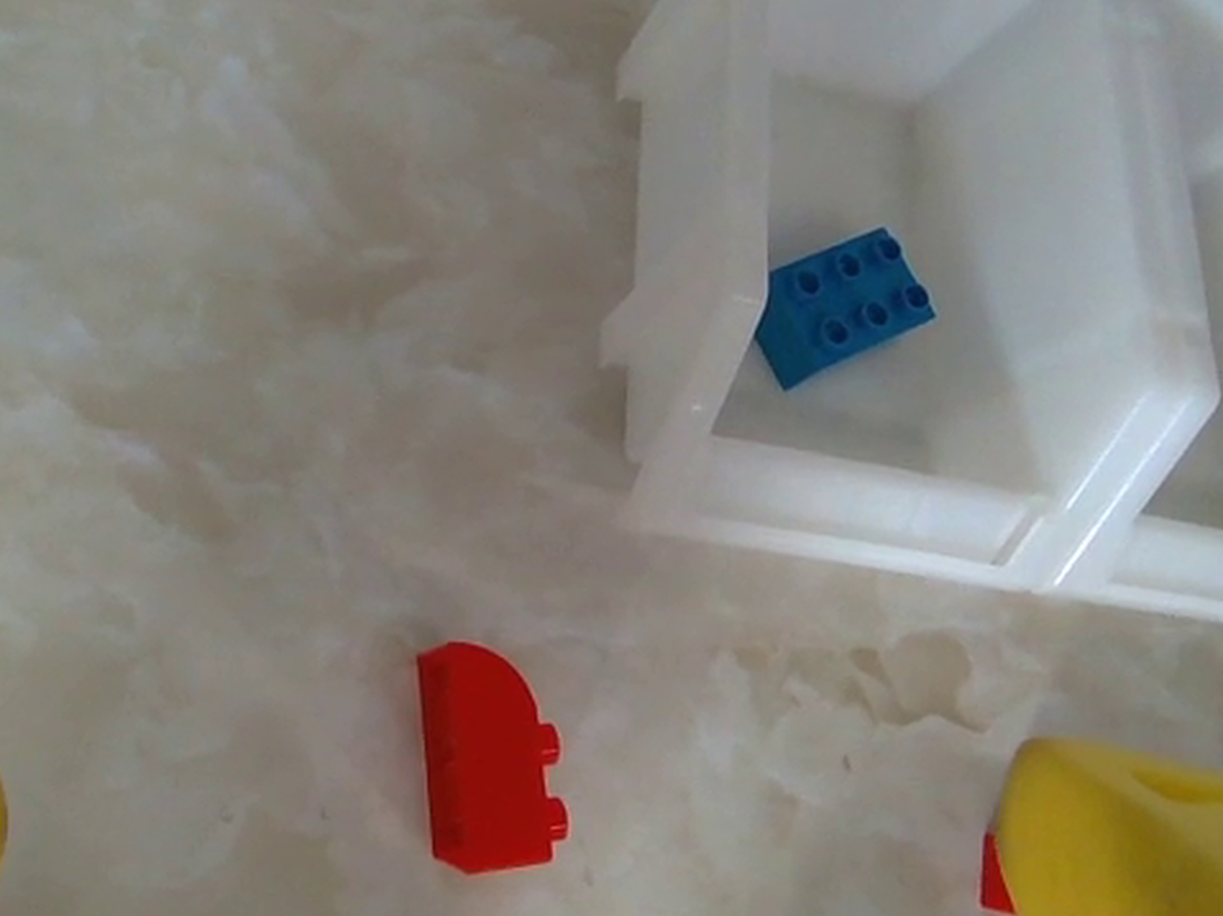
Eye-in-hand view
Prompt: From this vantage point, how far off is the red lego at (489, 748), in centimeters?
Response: 21.6 centimeters

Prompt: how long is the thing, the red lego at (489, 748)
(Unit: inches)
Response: 1.8 inches

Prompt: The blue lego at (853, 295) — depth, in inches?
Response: 11.5 inches

